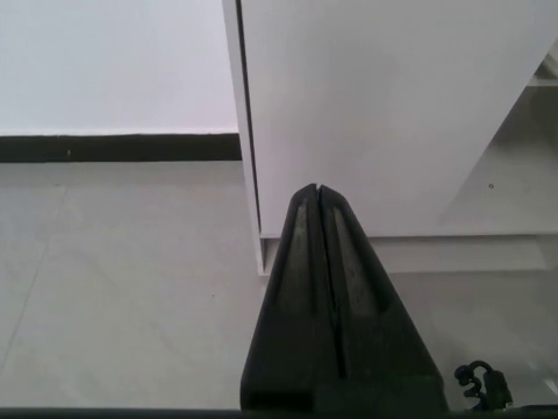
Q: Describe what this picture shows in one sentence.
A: A black gripper points toward the bottom of a white cabinet standing on a pale floor, with a white wall and dark baseboard to the left.
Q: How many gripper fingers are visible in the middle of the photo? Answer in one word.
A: Two
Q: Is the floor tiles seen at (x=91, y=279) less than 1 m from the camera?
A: yes
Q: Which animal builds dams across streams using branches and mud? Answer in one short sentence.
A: Beavers build dams from branches and mud.
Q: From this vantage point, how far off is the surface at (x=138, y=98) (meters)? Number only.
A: 0.577
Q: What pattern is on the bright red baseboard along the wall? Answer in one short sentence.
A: The baseboard is not bright red but plain and dark, with no clear pattern.
